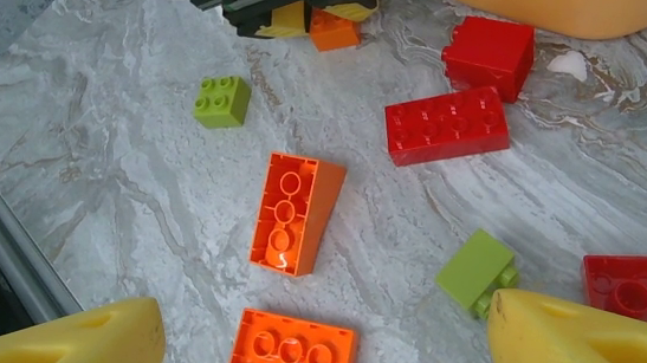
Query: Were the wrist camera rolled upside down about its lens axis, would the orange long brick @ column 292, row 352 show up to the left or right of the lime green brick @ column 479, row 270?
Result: right
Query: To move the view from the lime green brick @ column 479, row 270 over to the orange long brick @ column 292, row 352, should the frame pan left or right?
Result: left
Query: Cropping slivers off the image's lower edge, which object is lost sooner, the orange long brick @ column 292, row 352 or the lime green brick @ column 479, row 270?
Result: the orange long brick
